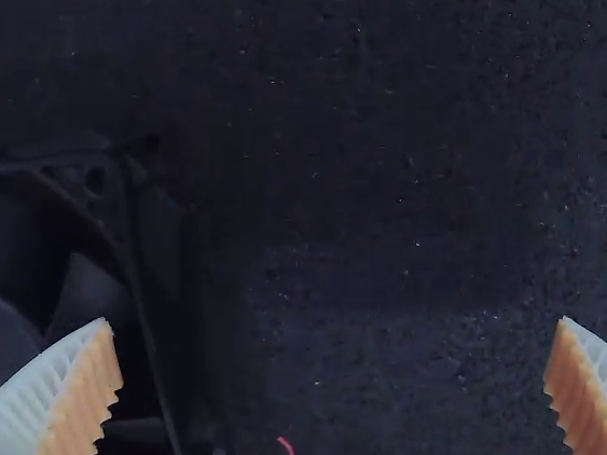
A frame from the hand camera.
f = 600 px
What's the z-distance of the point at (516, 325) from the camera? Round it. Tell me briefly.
The point at (516, 325) sits about 13 cm away.
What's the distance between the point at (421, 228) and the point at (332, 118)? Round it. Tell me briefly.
~3 cm
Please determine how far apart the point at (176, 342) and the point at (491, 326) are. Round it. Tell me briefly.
Approximately 7 cm.
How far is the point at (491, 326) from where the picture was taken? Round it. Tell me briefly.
Somewhere near 13 cm.
